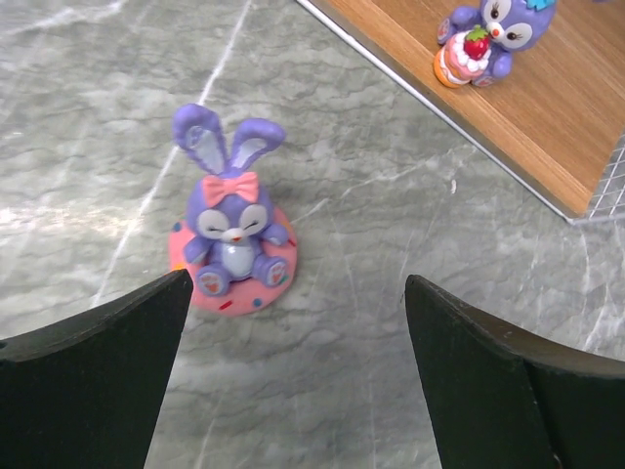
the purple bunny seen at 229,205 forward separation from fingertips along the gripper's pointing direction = 0.025m
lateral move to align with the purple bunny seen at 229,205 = 0.027m left
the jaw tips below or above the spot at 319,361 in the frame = above
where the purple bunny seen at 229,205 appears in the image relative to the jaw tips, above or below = above
